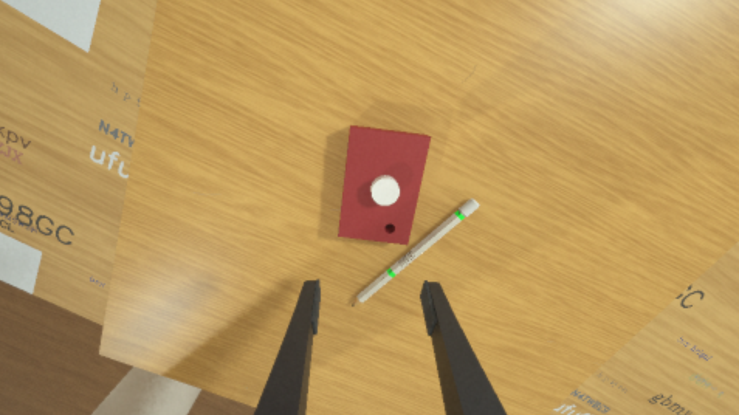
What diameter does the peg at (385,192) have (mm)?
16 millimetres
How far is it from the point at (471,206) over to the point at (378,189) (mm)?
64 millimetres
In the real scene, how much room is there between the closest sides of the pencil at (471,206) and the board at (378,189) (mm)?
9 millimetres
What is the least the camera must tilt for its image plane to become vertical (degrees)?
71 deg
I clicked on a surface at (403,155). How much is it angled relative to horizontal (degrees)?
0 deg
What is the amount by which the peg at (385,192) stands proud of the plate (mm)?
8 millimetres
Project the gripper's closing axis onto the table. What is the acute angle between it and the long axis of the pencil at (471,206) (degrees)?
47 deg
